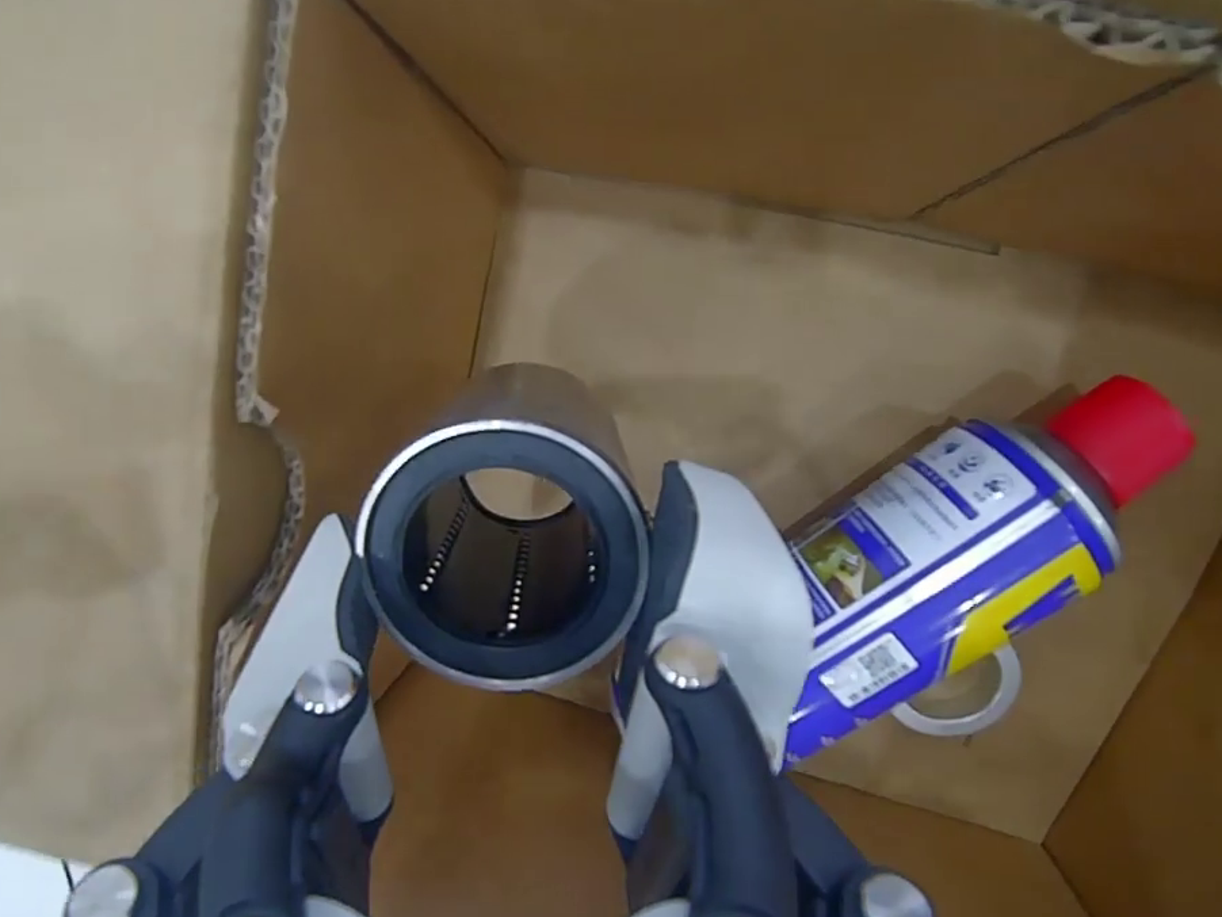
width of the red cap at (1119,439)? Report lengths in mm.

Roughly 31mm.

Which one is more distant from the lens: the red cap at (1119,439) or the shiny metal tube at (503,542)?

The red cap, I'd say.

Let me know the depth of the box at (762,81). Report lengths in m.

0.129m.

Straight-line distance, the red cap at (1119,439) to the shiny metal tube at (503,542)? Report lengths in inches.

I'd say 7.3in.

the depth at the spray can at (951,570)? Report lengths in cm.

I'd say 18.4cm.

